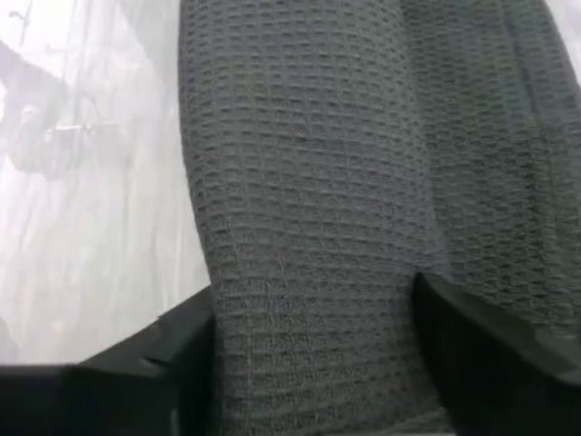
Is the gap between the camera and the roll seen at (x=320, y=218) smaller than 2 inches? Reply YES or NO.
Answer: NO.
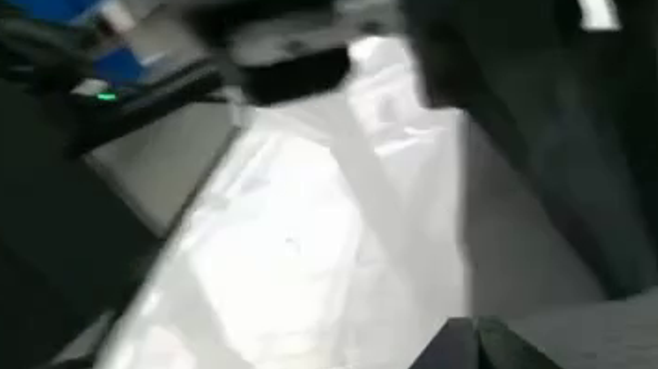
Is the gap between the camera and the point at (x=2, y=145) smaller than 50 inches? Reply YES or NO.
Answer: NO.
